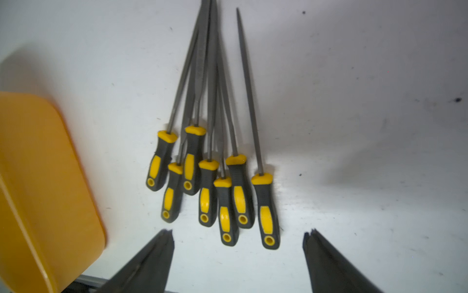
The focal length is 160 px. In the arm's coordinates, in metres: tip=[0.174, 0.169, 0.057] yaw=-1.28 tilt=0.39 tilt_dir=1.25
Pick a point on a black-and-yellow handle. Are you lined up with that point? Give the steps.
Black-and-yellow handle: at (156, 176)
Going straight down, the gripper lands at: (253, 197)
Offset right in the picture ≈ -0.095 m
Offset up in the picture ≈ 0.006 m
Picture right, in the arm's axes = (cos(yaw), sin(yaw)) = (cos(-1.28), sin(-1.28)) = (0.287, -0.958)
Picture up, in the arm's axes = (-sin(yaw), cos(yaw)) = (0.958, 0.287)
Move = offset right × picture right + offset up × picture up = -0.095 × (0.287, -0.958) + 0.006 × (0.958, 0.287) = (-0.022, 0.093) m
Target = tip + move = (0.174, 0.169) + (-0.022, 0.093) = (0.152, 0.262) m
Length of the move = √((-0.022)² + 0.093²) = 0.096 m
Lined up (within 0.02 m)? 0.096 ≥ 0.02, so no
